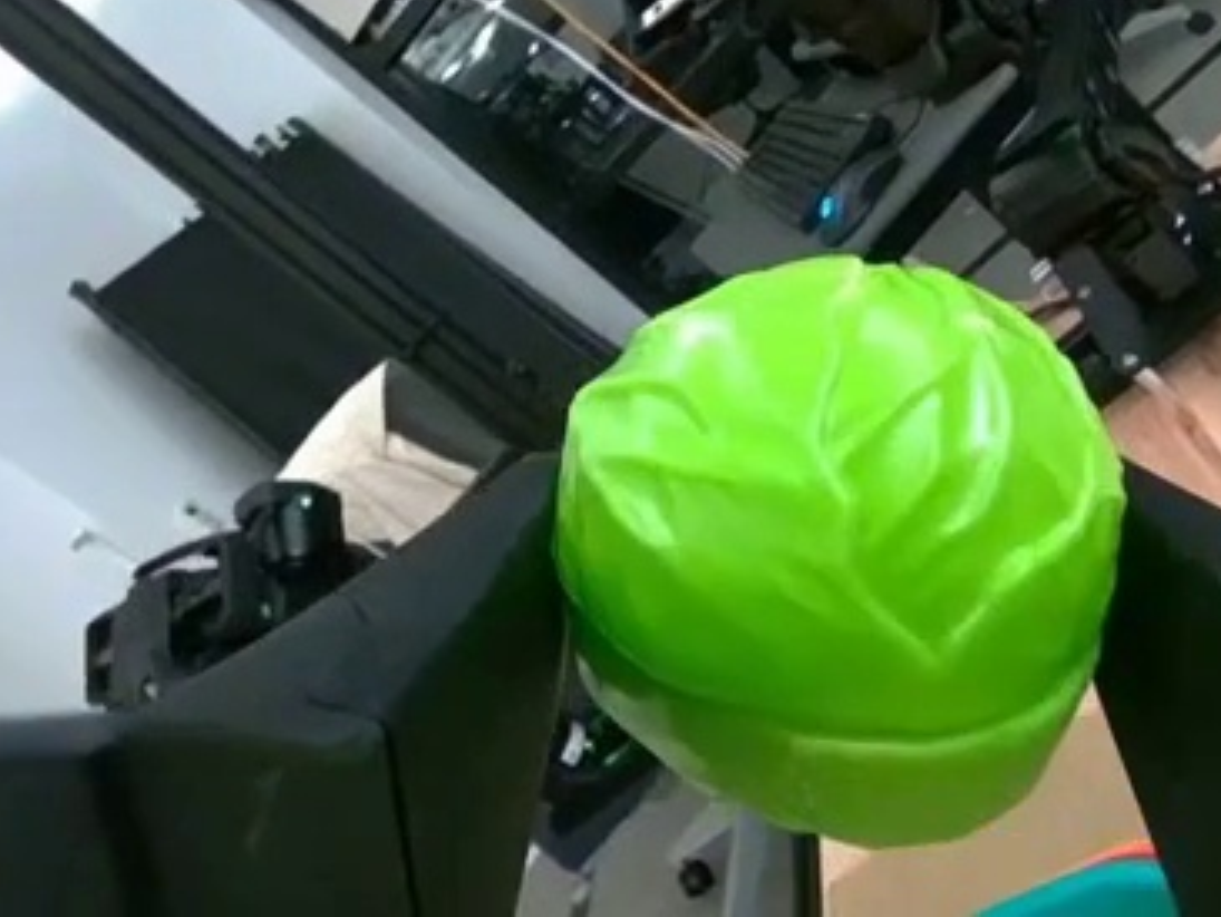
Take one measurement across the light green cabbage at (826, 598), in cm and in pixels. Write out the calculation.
Real size ~ 4.7 cm
Edge pixels: (792, 827), (876, 264)
Size in pixels = sqrt((876 - 792)**2 + (827 - 264)**2) = 569 px
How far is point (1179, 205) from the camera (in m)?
0.676
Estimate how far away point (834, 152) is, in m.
1.282
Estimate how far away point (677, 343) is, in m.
0.090
